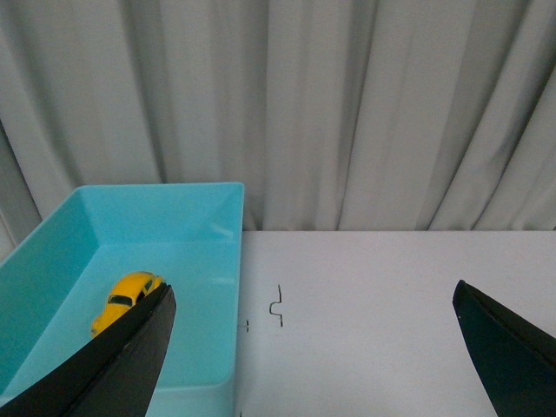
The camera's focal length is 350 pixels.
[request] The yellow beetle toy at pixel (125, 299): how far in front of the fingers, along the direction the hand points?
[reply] Around 0.209 meters forward.
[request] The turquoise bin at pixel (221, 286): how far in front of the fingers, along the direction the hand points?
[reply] Around 0.275 meters forward.
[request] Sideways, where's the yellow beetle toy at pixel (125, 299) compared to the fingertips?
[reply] Something like 0.179 meters left.
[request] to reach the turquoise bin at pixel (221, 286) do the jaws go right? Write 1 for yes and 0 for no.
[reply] 0
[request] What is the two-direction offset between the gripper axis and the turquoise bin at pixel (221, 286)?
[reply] The gripper should go 0.083 meters left and 0.246 meters down.
